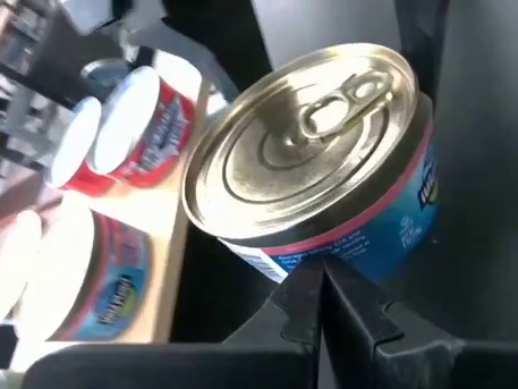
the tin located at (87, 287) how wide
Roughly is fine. About 7 cm
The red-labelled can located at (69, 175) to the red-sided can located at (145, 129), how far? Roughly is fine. About 10 cm
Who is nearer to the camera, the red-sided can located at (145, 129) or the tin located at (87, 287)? The tin
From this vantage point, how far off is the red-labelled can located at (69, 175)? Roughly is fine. About 29 cm
